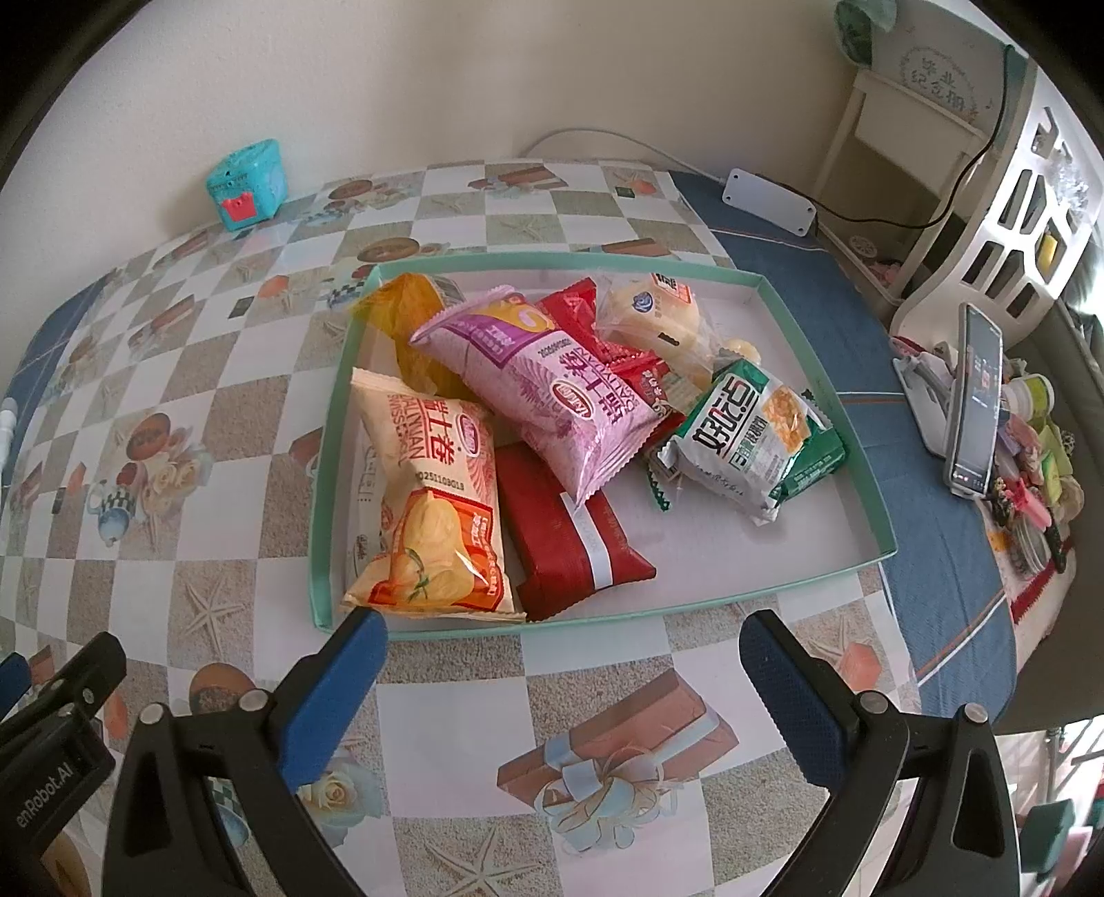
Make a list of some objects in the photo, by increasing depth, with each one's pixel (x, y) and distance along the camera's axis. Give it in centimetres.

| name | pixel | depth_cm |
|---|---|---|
| yellow snack package | [441, 525] | 13.0 |
| pink snack package | [584, 421] | 15.3 |
| bright red snack package | [567, 553] | 16.6 |
| green white snack package | [751, 439] | 17.2 |
| shallow green-rimmed tray | [704, 552] | 20.0 |
| yellow snack package | [659, 314] | 20.1 |
| yellow snack package | [399, 306] | 20.4 |
| white power strip | [749, 192] | 38.8 |

